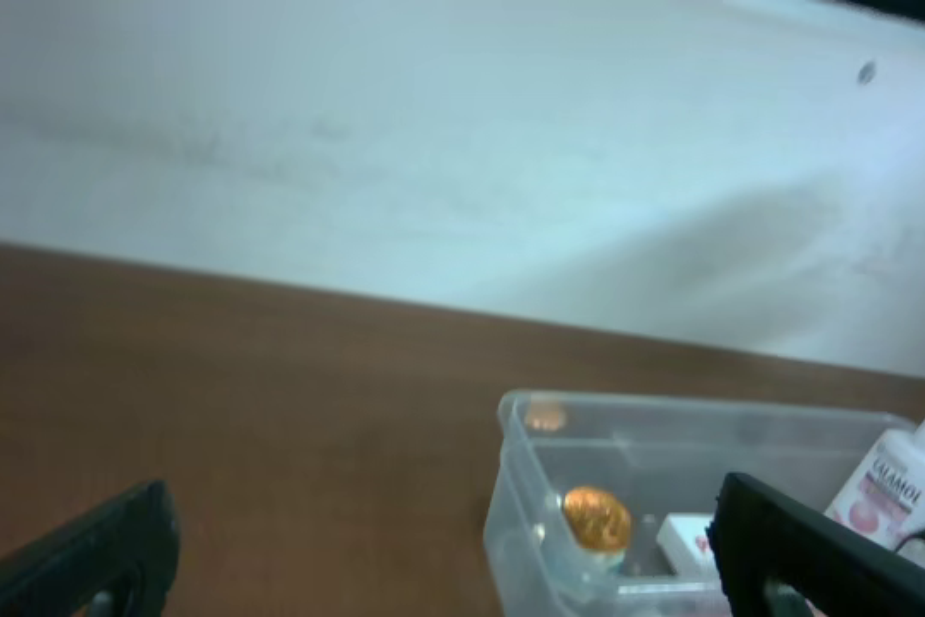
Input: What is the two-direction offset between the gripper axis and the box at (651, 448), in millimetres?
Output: right 134 millimetres, down 173 millimetres
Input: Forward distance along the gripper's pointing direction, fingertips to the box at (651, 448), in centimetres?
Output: 22.1 centimetres
